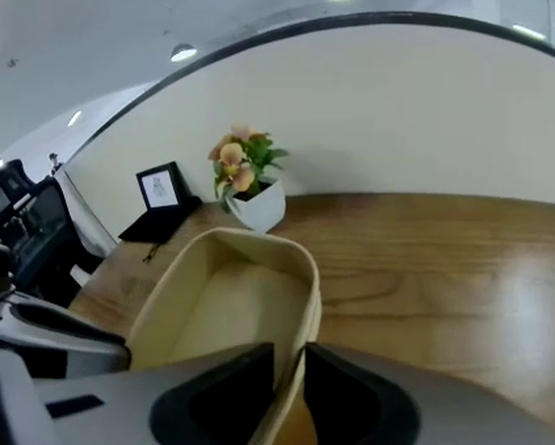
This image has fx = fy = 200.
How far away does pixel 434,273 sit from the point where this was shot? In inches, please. 6.8 in
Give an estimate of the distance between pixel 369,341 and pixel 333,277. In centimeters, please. 8.0 cm
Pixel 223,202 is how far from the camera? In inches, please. 10.8 in
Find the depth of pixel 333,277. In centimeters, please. 20.9 cm
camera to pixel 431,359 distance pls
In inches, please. 4.5 in
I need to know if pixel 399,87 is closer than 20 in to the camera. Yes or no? Yes
